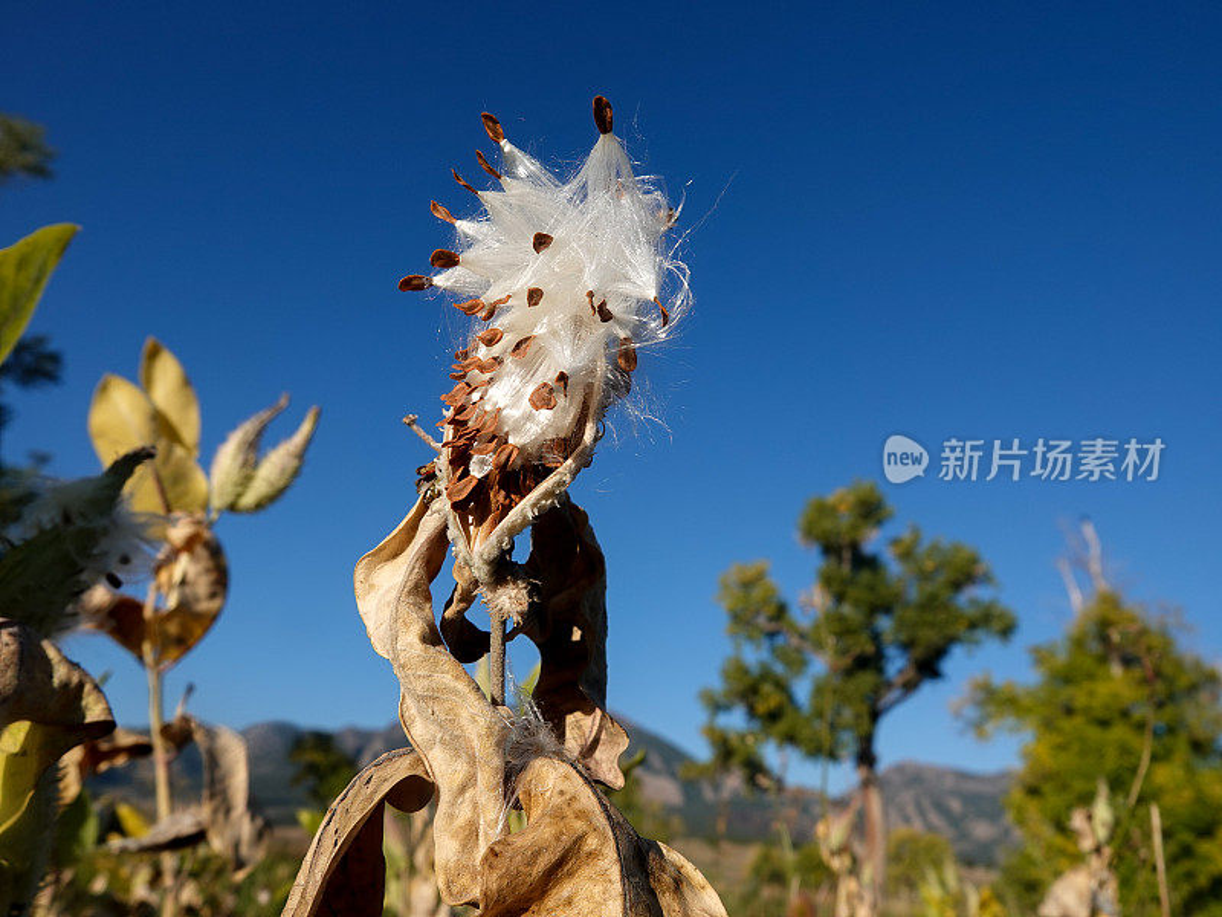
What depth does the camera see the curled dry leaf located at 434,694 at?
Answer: About 29.2 centimeters.
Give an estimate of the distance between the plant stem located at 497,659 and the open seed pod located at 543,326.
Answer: About 8.7 centimeters.
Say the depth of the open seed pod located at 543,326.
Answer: About 30.9 centimeters.
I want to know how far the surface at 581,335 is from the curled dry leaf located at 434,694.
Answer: About 9.8 centimeters.
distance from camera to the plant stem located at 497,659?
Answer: About 29.8 centimeters.
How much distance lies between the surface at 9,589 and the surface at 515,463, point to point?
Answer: About 15.1 centimeters.
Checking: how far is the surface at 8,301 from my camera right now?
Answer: About 31.8 centimeters.
